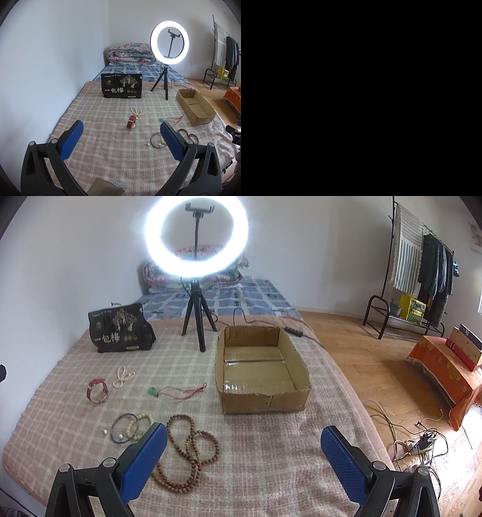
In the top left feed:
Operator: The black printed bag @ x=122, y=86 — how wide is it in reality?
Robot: Approximately 14.6 centimeters.
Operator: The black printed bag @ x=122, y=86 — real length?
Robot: Approximately 23.5 centimeters.
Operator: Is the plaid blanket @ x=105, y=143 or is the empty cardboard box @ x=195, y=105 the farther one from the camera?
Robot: The empty cardboard box.
